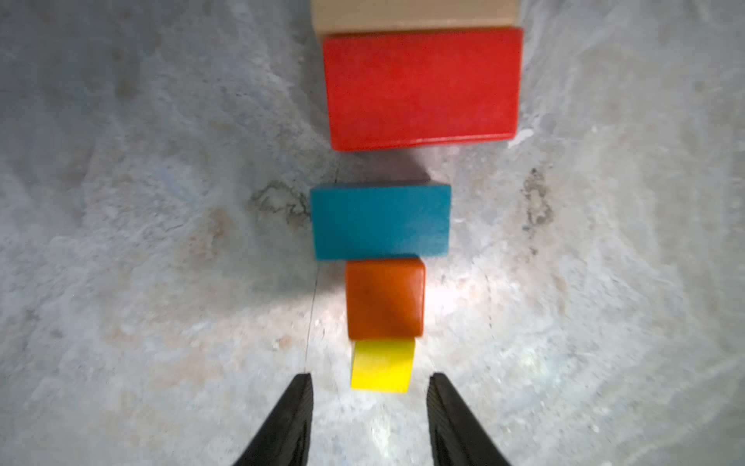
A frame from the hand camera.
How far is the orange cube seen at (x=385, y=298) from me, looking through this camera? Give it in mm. Approximately 97 mm
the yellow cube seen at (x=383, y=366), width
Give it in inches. Approximately 1 in
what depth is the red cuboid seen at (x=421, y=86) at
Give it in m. Approximately 0.08 m
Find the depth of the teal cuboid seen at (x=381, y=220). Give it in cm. Approximately 9 cm
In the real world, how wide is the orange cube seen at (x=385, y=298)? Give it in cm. Approximately 3 cm
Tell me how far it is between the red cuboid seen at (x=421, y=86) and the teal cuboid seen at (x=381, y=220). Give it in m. Approximately 0.04 m
